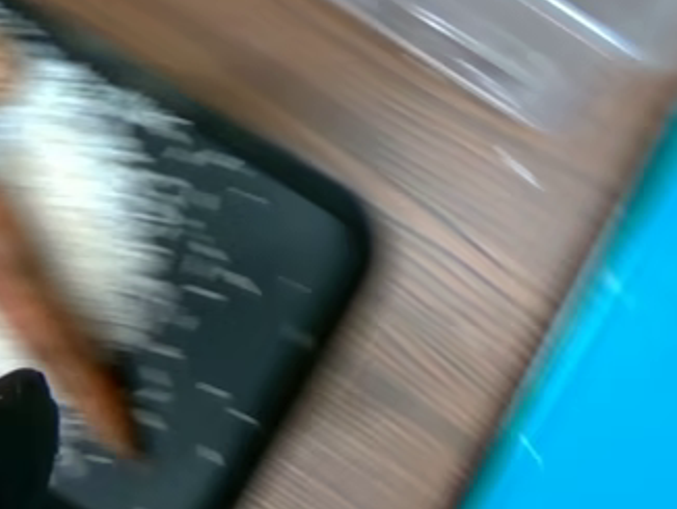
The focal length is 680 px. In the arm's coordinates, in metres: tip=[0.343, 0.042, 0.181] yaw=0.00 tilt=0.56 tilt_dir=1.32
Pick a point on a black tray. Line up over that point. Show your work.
Black tray: pixel (291, 237)
Where the gripper would land: (308, 290)
Error right in the picture ~ -0.007 m
Error up in the picture ~ 0.021 m
Picture right, in the arm's axes = (cos(yaw), sin(yaw)) = (cos(0.00), sin(0.00)) = (1.000, 0.000)
Picture up, in the arm's axes = (-sin(yaw), cos(yaw)) = (0.000, 1.000)
Move = error right * picture right + error up * picture up = -0.007 * (1.000, 0.000) + 0.021 * (0.000, 1.000) = (-0.007, 0.021) m
New position = tip + move = (0.343, 0.042) + (-0.007, 0.021) = (0.336, 0.063) m
Distance to move = sqrt((-0.007)**2 + 0.021**2) = 0.022 m
Lined up before moving (within 0.02 m)? 0.022 >= 0.02, so no
